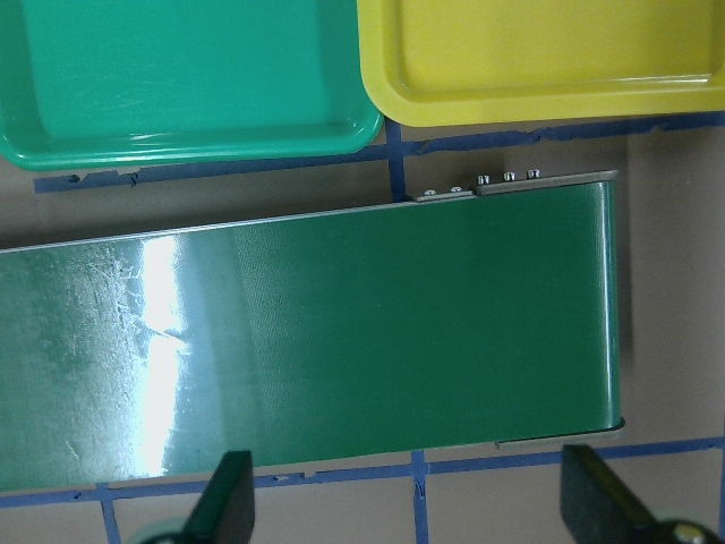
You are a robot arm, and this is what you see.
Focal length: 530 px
The spot at pixel (508, 417) has a depth from the camera of 31.6cm.
In this photo, of the spot at pixel (636, 117) and the spot at pixel (653, 504), the more distant one is the spot at pixel (653, 504).
From the lens, the spot at pixel (331, 81) is about 34.2cm away.
